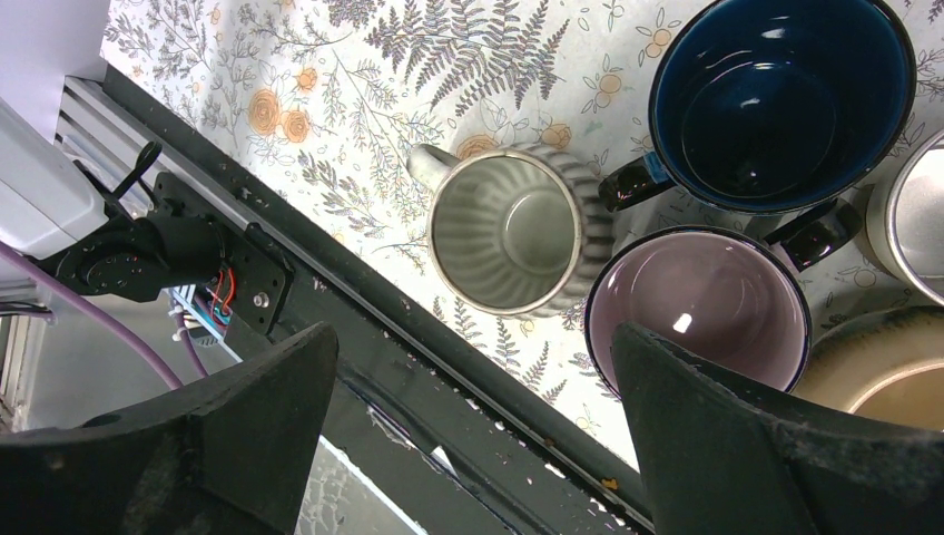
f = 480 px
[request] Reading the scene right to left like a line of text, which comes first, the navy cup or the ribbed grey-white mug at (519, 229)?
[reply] The navy cup.
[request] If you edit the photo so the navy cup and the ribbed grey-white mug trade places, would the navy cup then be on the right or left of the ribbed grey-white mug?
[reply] Left.
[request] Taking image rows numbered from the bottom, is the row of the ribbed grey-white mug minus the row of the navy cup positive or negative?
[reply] Negative.
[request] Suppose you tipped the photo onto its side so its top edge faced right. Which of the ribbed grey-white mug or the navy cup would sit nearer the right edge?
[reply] The navy cup.
